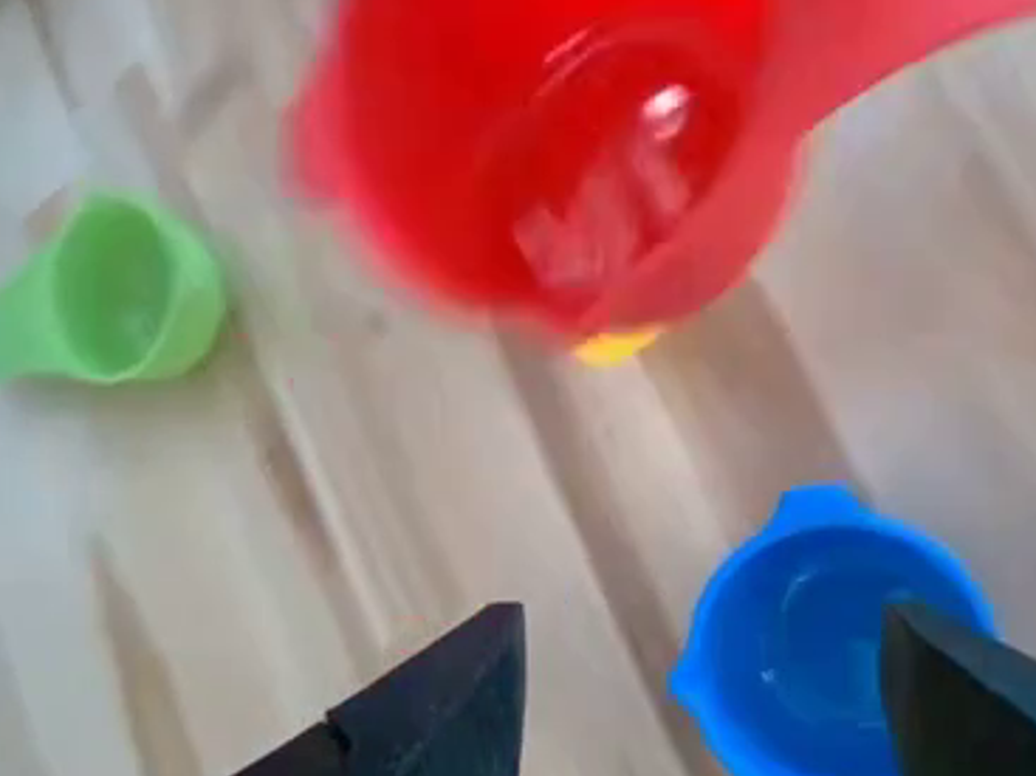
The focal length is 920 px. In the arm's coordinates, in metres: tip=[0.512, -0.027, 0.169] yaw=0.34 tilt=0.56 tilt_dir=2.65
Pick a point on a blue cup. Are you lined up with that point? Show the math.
Blue cup: at (817, 644)
Spot straight below the gripper: (880, 576)
Offset right in the picture ≈ -0.020 m
Offset up in the picture ≈ -0.021 m
Picture right, in the arm's axes = (cos(yaw), sin(yaw)) = (cos(0.34), sin(0.34)) = (0.943, 0.333)
Picture up, in the arm's axes = (-sin(yaw), cos(yaw)) = (-0.333, 0.943)
Move = offset right * picture right + offset up * picture up = -0.020 * (0.943, 0.333) + (-0.021) * (-0.333, 0.943) = (-0.012, -0.026) m
Target = tip + move = (0.512, -0.027) + (-0.012, -0.026) = (0.500, -0.053) m
Length of the move = sqrt((-0.012)^2 + (-0.026)^2) = 0.029 m
Lined up (within 0.02 m)? 0.029 >= 0.02, so no
